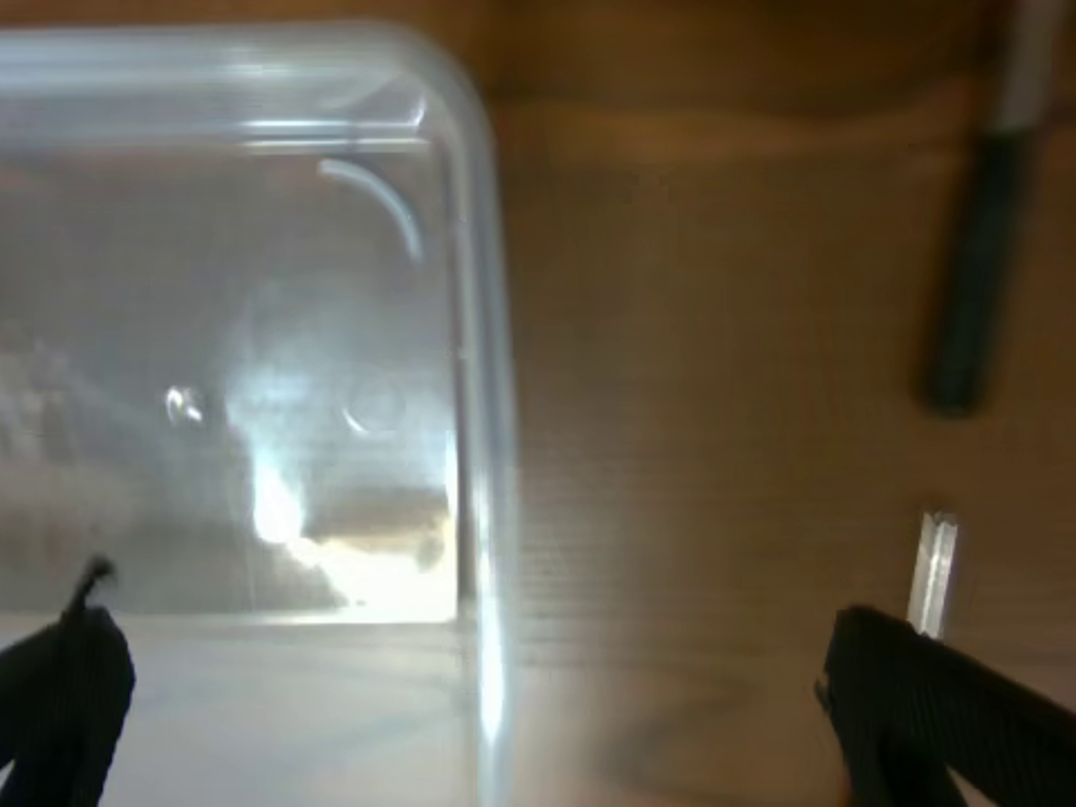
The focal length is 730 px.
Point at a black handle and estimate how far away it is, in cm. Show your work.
Position in the image: (987, 225)
Opposite edges: (947, 415), (1007, 132)
Apparent size = √((1007 - 947)² + (415 - 132)²) = 289 px
Actual size ≈ 8.1 cm
Distance = focal length · actual size / apparent size = 730 · 8.1 / 289 = 20.5 cm
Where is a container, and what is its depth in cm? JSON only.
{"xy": [135, 303], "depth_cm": 22.5}
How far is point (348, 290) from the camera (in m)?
0.22
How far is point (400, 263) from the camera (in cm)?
22.0
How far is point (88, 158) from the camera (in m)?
0.21
